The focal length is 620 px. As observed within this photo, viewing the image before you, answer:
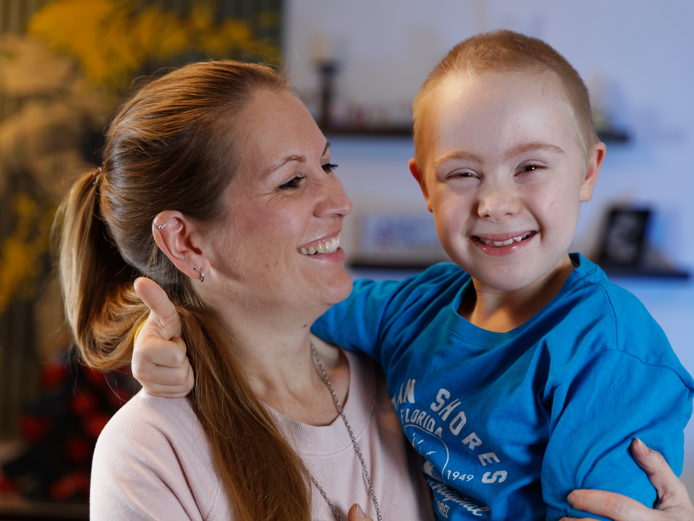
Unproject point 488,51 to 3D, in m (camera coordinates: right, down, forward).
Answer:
(0.26, -0.38, 1.13)

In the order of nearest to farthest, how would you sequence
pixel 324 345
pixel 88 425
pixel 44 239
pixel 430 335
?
pixel 430 335 → pixel 324 345 → pixel 88 425 → pixel 44 239

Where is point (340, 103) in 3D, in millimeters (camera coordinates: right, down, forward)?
(-35, -859, 3391)

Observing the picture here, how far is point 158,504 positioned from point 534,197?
81 cm

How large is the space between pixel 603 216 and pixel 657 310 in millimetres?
559

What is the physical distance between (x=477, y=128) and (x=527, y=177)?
12cm

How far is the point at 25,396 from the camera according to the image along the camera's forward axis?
11.3ft

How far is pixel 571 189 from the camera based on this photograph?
1100mm

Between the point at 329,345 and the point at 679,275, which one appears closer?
the point at 329,345

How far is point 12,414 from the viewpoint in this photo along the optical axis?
345 cm

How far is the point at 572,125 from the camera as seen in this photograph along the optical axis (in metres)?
1.10

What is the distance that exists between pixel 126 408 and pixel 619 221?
8.95ft

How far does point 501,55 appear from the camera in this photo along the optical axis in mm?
1112

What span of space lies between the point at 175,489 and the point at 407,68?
108 inches

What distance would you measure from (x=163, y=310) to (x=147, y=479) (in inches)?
11.2

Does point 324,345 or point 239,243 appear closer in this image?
point 239,243

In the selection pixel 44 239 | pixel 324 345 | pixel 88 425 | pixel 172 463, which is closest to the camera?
pixel 172 463

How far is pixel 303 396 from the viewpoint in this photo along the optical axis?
1321 mm

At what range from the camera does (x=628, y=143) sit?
3.10 meters

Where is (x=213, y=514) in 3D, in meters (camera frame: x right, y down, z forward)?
(-0.23, 0.44, 1.07)

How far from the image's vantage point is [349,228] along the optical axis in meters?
3.43

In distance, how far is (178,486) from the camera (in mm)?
1044
